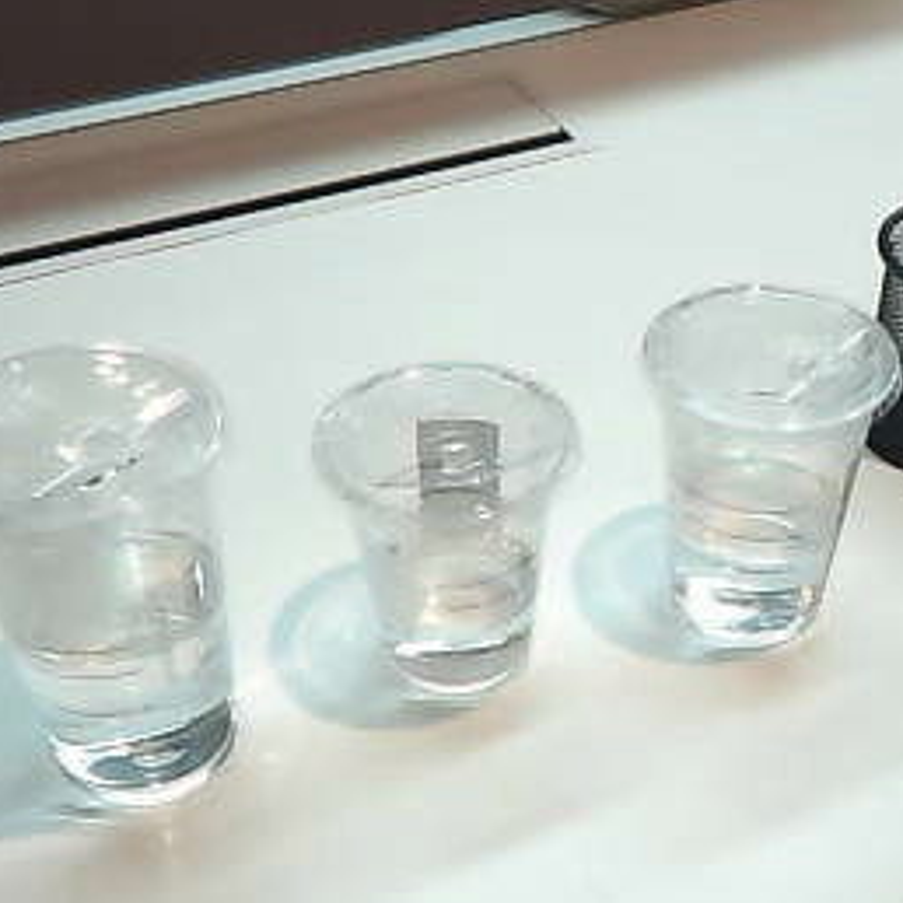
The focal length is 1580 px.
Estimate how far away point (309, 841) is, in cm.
57.2
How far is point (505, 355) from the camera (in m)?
0.805
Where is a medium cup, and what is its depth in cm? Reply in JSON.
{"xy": [68, 460], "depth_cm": 50.4}
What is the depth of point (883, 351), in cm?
59.9
